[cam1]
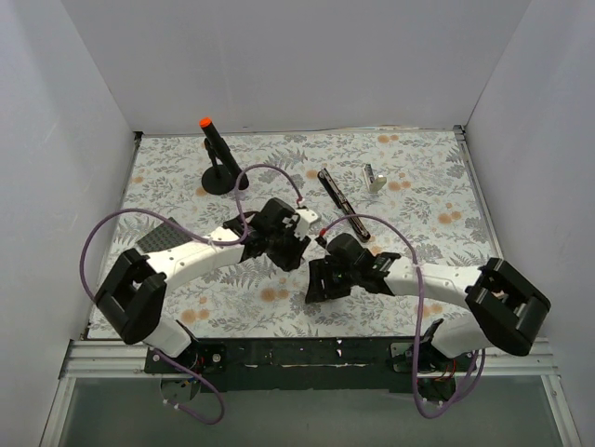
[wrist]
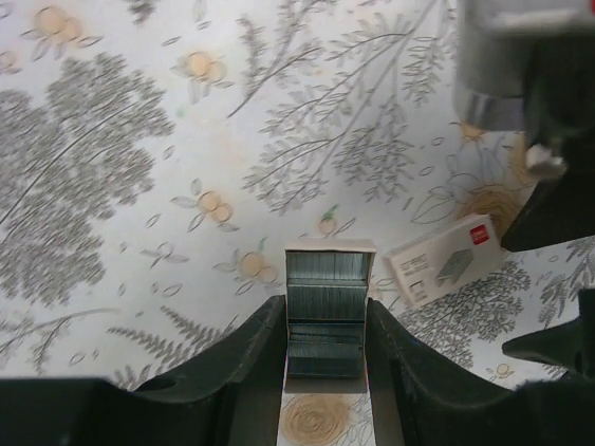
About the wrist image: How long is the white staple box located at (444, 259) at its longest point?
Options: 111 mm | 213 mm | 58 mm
58 mm

